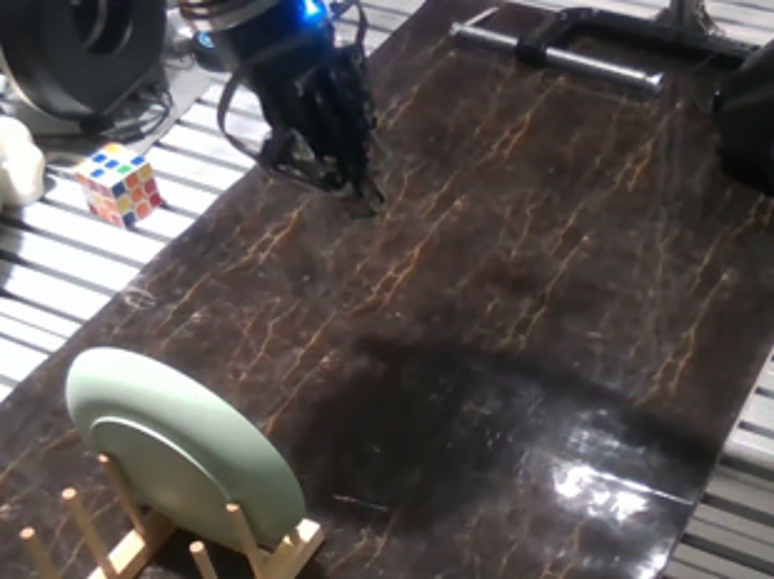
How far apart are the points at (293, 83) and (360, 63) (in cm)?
7.9
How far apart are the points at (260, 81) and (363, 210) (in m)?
0.127
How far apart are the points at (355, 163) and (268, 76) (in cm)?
10.9
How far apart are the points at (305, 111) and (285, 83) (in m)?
0.025
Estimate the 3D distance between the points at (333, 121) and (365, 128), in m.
0.046
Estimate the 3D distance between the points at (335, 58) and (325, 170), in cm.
7.8
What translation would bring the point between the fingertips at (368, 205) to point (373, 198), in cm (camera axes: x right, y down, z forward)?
0.4, -0.5, -0.1
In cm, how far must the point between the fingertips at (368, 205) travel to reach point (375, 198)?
0.8
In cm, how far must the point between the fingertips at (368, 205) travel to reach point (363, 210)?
1.8
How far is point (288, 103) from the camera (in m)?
0.736
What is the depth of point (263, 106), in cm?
73.9
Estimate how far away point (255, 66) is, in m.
0.716
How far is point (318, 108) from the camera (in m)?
0.751
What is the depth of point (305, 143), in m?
0.786
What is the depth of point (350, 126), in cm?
79.0
